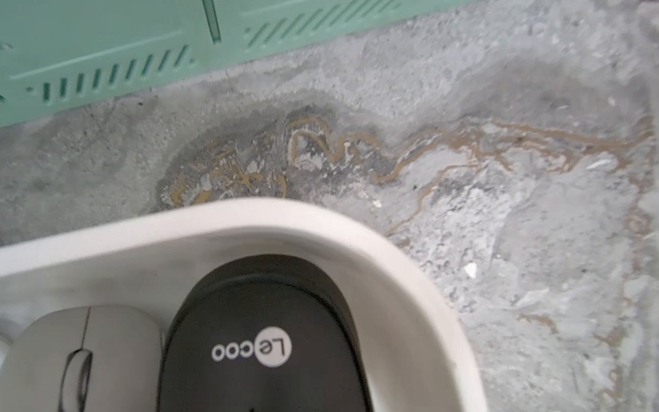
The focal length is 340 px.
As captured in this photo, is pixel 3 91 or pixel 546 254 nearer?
pixel 3 91

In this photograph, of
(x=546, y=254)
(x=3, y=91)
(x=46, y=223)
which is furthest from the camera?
(x=546, y=254)

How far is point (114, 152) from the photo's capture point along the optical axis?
0.406ft

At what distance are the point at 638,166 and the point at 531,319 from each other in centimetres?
7.1

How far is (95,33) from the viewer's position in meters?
0.09

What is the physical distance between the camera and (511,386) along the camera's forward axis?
0.15 metres

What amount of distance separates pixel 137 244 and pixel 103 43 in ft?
0.21

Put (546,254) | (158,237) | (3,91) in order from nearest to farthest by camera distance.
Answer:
(158,237) → (3,91) → (546,254)

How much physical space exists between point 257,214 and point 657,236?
172mm

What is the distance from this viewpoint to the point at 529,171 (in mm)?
155

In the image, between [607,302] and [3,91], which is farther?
[607,302]

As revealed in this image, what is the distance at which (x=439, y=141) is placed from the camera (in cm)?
14.9

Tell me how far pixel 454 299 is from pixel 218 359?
0.10 m

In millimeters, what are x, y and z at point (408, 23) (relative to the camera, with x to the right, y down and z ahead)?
(29, -66, 150)

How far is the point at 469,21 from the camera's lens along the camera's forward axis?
0.15m

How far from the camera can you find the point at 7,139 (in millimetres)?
116

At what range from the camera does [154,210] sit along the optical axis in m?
0.12

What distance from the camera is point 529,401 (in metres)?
0.15

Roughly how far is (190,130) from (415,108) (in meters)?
0.09

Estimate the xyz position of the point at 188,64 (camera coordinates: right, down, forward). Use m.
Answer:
(-0.051, -0.047, 0.121)

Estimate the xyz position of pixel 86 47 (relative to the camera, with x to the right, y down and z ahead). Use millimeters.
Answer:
(-71, -44, 93)

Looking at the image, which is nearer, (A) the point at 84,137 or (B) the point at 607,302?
(A) the point at 84,137

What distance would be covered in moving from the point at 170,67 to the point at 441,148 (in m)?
0.11
